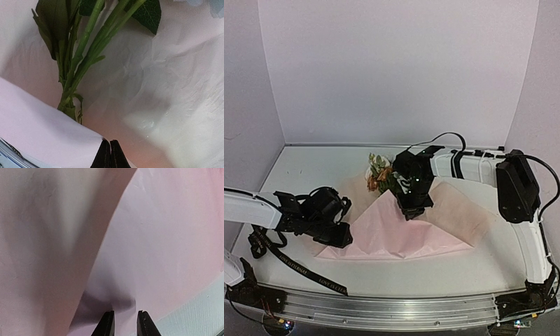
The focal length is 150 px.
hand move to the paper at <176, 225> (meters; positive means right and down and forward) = +0.051, -0.035, +0.084
